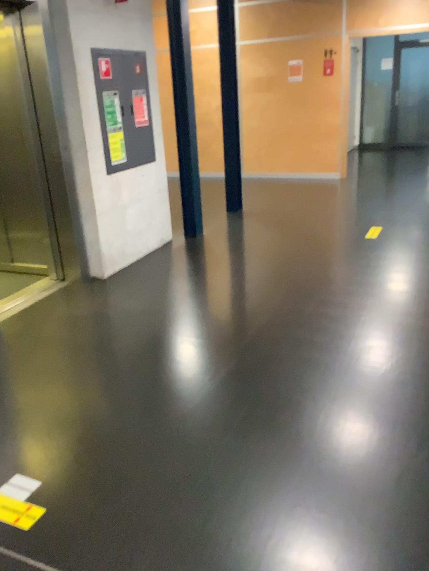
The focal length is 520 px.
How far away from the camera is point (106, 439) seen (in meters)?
2.38

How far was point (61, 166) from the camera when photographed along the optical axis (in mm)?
4052

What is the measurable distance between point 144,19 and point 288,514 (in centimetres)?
424

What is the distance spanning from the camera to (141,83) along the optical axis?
4659 millimetres

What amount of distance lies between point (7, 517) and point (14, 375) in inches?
43.3

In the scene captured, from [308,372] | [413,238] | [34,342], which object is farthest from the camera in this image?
[413,238]

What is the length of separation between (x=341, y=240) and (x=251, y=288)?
137 centimetres

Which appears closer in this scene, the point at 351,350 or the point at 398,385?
the point at 398,385

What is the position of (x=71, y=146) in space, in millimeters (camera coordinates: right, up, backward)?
(-1101, 1078, -4008)

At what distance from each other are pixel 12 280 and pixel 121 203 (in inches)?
44.4

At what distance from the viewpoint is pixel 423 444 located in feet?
7.29

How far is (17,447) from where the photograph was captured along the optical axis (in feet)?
7.74

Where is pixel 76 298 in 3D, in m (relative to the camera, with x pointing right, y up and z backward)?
(-1.06, -0.10, -4.05)

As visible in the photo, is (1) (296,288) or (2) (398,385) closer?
(2) (398,385)

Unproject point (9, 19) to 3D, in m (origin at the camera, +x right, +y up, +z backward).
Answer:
(-1.48, 1.92, -3.71)

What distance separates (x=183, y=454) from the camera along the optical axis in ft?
7.39

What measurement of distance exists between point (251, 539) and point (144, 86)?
4.00 m

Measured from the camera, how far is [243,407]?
8.39 ft

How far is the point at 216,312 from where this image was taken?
3.63 meters

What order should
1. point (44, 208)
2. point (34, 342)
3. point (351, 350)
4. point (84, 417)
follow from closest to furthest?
point (84, 417)
point (351, 350)
point (34, 342)
point (44, 208)

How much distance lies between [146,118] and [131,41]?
26.0 inches

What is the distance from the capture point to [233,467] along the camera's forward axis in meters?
2.16
